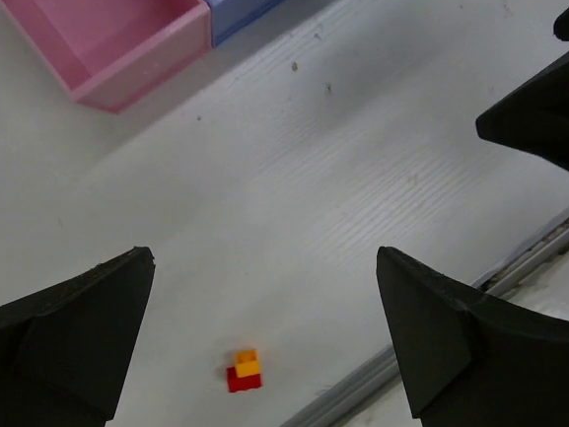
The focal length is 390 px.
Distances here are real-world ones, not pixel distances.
Operator: Distance from the point at (147,408) to the point at (263,230)?
Robot: Close to 15.3 centimeters.
Operator: Distance from the point at (215,378) to the point at (166,241)?
Robot: Close to 10.7 centimeters.
Operator: Distance from the point at (296,239) to the point at (396,215)?
Robot: Close to 7.5 centimeters.
Operator: is the point at (101,407) further away than 7.6 centimeters from cam
Robot: yes
Operator: Is the point at (396,215) less than 40 centimeters from the camera?
Robot: yes
